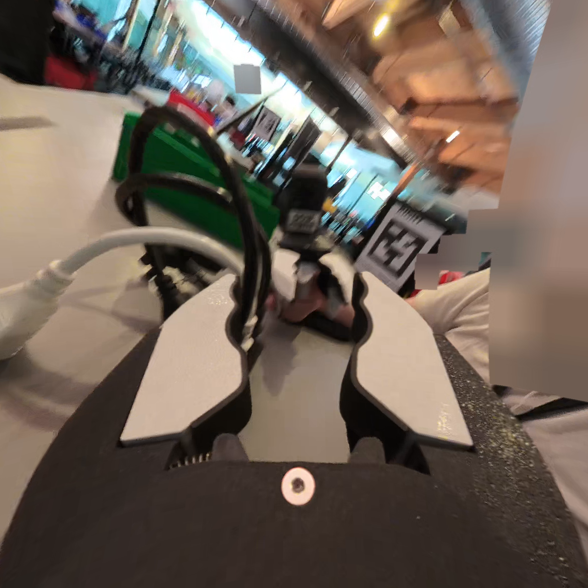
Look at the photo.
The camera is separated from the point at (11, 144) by 361 mm.
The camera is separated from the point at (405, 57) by 4264 mm.
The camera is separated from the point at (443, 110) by 4737 mm.
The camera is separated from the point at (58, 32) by 3193 mm.
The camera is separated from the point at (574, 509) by 252 mm.
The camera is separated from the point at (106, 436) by 62 mm.
